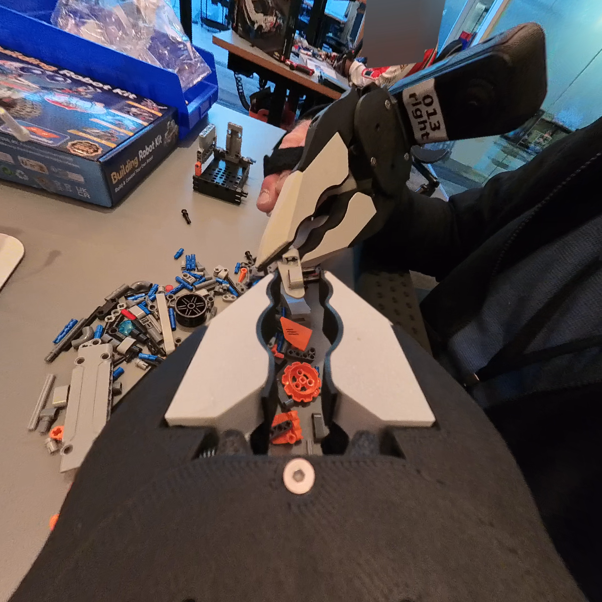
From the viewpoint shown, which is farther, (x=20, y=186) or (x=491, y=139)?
(x=491, y=139)

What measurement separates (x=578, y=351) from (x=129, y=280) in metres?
0.42

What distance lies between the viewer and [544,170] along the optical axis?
294 mm

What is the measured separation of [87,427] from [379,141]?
28.9 cm

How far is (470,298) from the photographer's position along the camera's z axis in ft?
1.01

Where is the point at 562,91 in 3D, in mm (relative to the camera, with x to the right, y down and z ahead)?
(2938, -2360, 2840)

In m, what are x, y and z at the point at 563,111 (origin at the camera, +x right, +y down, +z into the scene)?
(3.028, -2.186, 2.913)

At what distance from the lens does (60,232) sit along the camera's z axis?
0.28 m

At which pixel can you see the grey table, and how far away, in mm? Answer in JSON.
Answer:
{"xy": [65, 234], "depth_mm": 280}

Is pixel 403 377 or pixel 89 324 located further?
pixel 89 324

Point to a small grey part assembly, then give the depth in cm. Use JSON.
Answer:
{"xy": [293, 277], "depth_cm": 14.1}

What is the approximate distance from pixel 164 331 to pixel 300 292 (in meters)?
0.17

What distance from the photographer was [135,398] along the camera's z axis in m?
0.07

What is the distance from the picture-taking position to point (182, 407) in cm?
6.6

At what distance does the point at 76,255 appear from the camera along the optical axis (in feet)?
0.88

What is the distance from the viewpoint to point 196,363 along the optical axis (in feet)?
0.26

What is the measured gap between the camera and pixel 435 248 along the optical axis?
38.3 cm

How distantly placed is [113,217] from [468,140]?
470.5 centimetres

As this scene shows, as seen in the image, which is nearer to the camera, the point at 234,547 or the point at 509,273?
the point at 234,547
